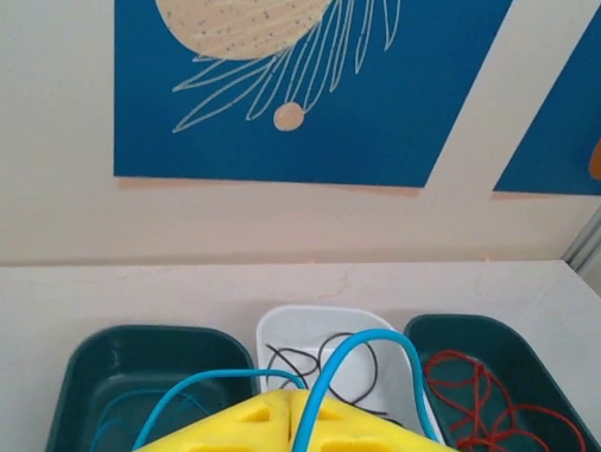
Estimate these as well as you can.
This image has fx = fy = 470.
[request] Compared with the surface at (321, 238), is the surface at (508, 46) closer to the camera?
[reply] yes
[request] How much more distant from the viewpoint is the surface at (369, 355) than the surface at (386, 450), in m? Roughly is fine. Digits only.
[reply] 0.47
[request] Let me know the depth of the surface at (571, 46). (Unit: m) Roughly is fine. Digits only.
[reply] 0.60
